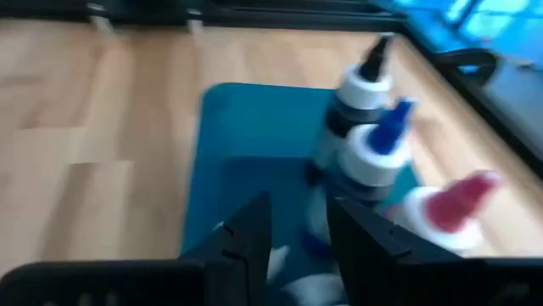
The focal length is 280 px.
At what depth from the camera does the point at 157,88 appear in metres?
0.27

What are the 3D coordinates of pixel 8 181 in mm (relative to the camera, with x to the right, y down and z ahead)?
(-185, 19, 189)

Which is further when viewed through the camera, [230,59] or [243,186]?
[230,59]

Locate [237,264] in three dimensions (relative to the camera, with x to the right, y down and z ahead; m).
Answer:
(-0.008, 0.022, 0.054)

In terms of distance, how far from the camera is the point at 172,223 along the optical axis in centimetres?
18.6

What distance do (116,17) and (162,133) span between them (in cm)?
18.5

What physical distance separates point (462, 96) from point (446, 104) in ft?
0.10

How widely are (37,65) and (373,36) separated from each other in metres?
0.41

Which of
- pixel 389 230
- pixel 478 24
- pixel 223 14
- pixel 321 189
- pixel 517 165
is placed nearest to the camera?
pixel 389 230

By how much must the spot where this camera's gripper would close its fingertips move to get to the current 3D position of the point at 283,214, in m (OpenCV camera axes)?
(-0.005, 0.026, 0.093)

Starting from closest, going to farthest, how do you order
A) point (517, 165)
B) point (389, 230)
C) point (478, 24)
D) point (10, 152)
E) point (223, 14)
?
point (389, 230) < point (10, 152) < point (517, 165) < point (223, 14) < point (478, 24)

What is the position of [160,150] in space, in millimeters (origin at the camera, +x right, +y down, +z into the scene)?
(-95, -3, 224)

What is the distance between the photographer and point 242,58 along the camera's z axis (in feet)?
1.07

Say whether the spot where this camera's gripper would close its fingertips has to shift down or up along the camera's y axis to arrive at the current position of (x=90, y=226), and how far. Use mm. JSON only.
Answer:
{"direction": "down", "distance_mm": 29}

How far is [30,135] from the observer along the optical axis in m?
0.21

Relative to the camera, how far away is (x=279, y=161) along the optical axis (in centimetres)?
23.2

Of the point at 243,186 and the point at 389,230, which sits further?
the point at 243,186

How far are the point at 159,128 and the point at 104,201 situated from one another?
0.07 m

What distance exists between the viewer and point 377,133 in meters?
0.12

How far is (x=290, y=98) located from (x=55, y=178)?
17.7 cm

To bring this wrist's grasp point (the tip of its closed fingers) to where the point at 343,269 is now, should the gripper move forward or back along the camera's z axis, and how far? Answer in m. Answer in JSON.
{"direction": "back", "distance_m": 0.022}

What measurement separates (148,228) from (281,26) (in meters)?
0.32

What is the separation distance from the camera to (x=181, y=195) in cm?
20.1

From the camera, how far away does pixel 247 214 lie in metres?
0.08

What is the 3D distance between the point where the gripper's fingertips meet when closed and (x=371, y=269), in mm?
44

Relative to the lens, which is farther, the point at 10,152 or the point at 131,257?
the point at 10,152

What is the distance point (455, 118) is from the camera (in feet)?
1.00
